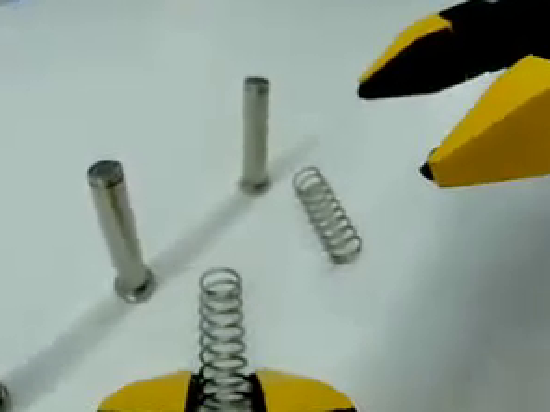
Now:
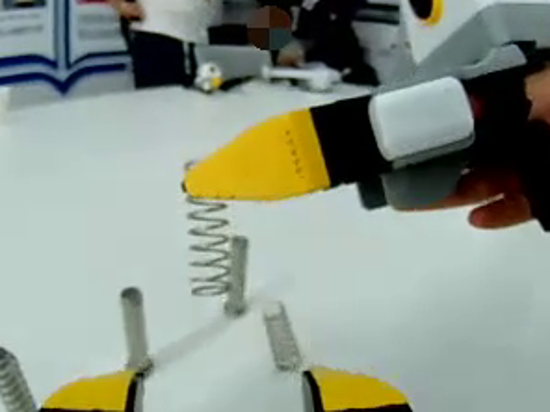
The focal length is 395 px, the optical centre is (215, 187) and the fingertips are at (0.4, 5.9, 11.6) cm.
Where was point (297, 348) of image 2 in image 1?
[353, 228]
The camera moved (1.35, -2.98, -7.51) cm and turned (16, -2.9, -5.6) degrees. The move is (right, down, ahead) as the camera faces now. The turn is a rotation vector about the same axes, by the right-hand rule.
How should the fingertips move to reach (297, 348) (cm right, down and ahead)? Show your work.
Same point in image 1: (353, 228)
Lens distortion: significant, but it mostly cancels in the depth
Without the rotation = (353, 228) rotated by (-16, 2.9, 5.6) degrees = (377, 364)
Shift in x = 377 - 297 = 80 px
Pixels from centre = 377 - 215 = 162 px
Depth = (focal length * move right - pixels from centre * move ahead) / shift = (395 * 1.35 - 162 * (-7.51)) / 80 = (533.25 - (-1216.62)) / 80 = 1749.87 / 80 = 21.9 cm
Right of the camera ≈ 4.9 cm
Down from the camera ≈ 9.6 cm
Offset = (right, down, depth) - fingertips = (4.9, 9.6, 21.9) - (0.4, 5.9, 11.6) = (4.5, 3.7, 10.3) cm
Between the fingers? no
